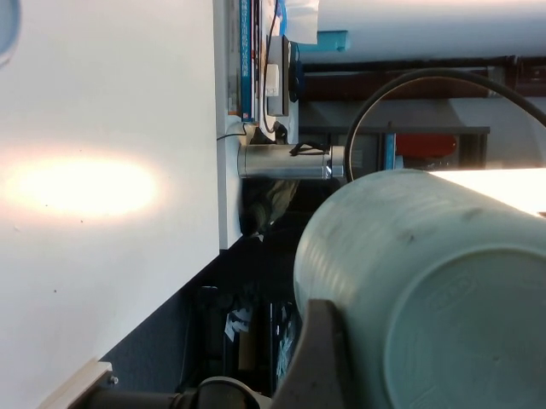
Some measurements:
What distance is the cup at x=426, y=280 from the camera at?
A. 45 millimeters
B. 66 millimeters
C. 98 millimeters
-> C
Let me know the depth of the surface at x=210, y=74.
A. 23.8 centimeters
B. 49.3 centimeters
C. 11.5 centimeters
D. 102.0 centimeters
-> D
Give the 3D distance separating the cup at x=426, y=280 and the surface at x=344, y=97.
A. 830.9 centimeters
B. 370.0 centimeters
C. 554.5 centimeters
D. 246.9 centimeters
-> B
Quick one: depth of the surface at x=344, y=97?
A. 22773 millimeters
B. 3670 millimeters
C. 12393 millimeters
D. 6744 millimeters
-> B
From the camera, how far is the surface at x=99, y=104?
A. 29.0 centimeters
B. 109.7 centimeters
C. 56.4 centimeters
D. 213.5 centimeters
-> C
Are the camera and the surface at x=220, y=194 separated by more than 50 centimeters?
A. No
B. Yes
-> B
